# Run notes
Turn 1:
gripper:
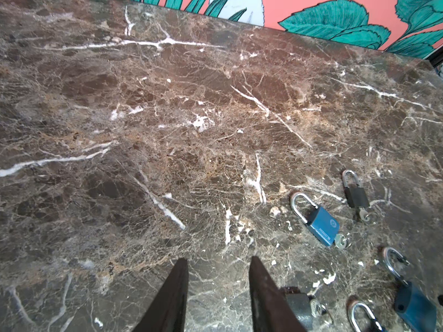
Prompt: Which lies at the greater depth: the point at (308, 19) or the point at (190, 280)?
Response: point at (308, 19)

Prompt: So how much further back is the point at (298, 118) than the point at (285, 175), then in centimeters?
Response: 5.1

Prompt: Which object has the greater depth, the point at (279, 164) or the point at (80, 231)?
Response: point at (279, 164)

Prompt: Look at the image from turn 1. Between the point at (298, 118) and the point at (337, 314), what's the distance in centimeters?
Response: 26.8

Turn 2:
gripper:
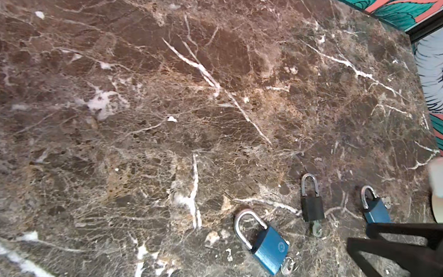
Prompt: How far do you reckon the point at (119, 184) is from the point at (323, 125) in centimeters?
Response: 29.3

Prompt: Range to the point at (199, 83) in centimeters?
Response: 29.7

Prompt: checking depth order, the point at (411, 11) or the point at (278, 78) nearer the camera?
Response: point at (278, 78)

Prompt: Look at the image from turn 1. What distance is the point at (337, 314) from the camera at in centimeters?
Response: 23.6

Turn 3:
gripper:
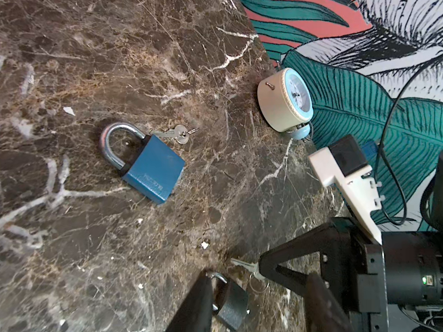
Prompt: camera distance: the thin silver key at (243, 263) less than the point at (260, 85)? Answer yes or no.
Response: Yes.

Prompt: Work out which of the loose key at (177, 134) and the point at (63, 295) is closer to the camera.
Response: point at (63, 295)

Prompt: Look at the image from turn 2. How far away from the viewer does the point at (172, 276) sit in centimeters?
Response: 23.2

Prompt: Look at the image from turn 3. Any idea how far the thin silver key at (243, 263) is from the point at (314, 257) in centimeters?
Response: 14.8

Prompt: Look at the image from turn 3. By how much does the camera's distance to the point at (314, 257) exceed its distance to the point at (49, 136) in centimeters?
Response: 18.2

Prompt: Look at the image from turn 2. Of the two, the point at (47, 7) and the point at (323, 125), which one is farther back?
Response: point at (323, 125)

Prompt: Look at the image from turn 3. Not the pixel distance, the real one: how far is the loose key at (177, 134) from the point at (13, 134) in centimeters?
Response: 12.7

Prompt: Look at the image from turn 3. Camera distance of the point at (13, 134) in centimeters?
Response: 19.1

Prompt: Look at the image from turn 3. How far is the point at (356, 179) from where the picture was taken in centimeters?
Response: 22.5

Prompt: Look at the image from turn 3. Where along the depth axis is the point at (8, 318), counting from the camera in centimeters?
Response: 17.1

